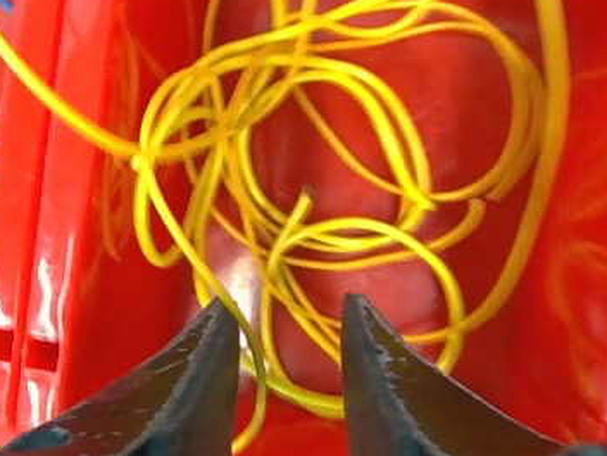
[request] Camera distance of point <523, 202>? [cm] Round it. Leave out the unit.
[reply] 19
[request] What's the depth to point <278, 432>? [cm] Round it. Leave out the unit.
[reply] 19
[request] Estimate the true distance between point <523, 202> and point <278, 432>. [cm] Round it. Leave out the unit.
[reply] 9
